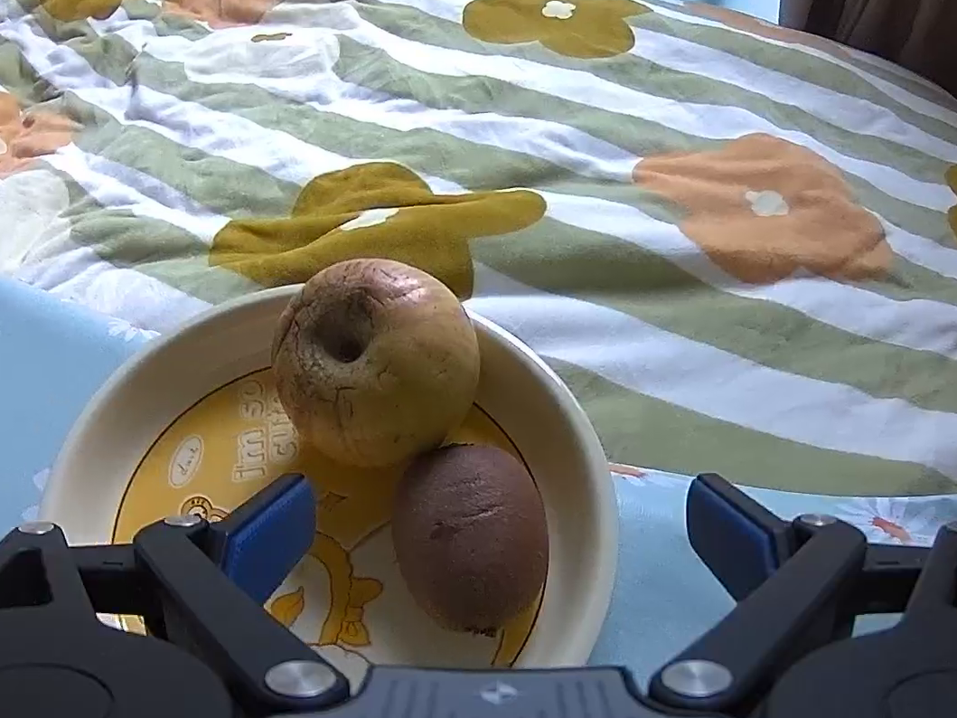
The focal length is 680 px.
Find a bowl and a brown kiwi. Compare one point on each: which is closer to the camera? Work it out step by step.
Bowl: at (189, 430), depth ≈ 24.9 cm
Brown kiwi: at (470, 524), depth ≈ 19.5 cm
Comparison: 19.5 < 24.9
Closer to the camera: brown kiwi
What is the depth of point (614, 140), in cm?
73.2
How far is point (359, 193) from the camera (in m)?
0.649
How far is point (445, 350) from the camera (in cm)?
21.2
